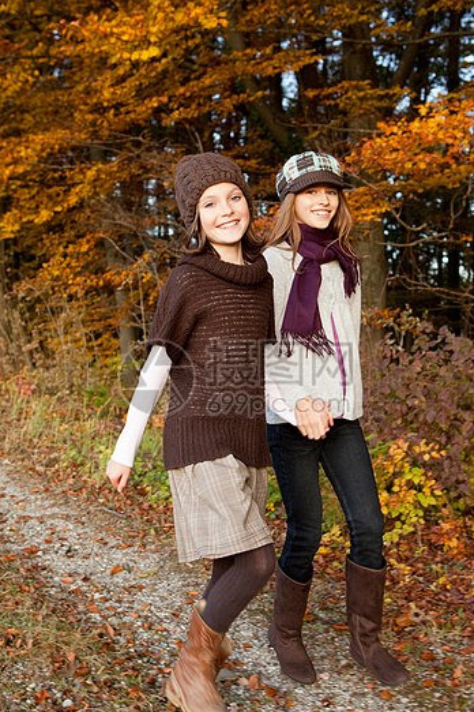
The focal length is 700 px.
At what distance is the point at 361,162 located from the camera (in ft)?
22.6

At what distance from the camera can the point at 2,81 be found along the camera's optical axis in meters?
9.49

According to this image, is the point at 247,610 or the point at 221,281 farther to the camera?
the point at 247,610

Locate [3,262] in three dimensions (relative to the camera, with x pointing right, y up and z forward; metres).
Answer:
(-3.81, 1.52, 11.53)

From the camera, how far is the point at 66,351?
790cm

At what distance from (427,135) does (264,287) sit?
453 centimetres

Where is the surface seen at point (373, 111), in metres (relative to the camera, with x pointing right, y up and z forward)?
(1.59, 2.84, 8.29)

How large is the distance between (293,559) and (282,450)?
473 mm

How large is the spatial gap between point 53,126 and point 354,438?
8.26 metres

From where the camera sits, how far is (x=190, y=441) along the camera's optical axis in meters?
2.44

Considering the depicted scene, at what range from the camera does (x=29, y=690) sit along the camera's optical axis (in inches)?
106

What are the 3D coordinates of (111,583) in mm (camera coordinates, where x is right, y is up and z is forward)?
(-717, -1291, 3969)

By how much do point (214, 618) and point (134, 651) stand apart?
90 cm

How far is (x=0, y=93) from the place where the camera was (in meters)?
9.64

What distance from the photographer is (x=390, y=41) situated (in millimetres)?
8584

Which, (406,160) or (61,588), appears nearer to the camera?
(61,588)

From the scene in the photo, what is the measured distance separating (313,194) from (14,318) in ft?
25.5

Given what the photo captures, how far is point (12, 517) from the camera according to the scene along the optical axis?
490cm

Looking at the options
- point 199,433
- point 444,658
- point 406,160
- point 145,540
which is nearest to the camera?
point 199,433

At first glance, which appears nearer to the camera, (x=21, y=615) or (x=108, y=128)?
(x=21, y=615)

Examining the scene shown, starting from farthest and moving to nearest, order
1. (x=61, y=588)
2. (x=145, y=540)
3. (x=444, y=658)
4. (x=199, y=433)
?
(x=145, y=540), (x=61, y=588), (x=444, y=658), (x=199, y=433)

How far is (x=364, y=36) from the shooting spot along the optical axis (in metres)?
8.87

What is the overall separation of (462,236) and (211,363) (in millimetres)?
7053
